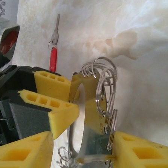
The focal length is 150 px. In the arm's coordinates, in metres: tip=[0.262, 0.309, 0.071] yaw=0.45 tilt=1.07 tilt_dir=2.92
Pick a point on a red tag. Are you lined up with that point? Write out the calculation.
Red tag: pixel (53, 59)
Where the gripper would land if lowered straight down: (92, 136)
Error right in the image ~ -0.158 m
Error up in the image ~ 0.098 m
Image right, in the arm's axes = (cos(yaw), sin(yaw)) = (cos(0.45), sin(0.45)) = (0.900, 0.435)
Image up, in the arm's axes = (-sin(yaw), cos(yaw)) = (-0.435, 0.900)
Move = error right * image right + error up * image up = -0.158 * (0.900, 0.435) + 0.098 * (-0.435, 0.900) = (-0.185, 0.019) m
Goal = tip + move = (0.262, 0.309) + (-0.185, 0.019) = (0.077, 0.328) m
Distance to move = sqrt((-0.185)**2 + 0.019**2) = 0.186 m
Lined up (within 0.02 m)? 0.186 >= 0.02, so no
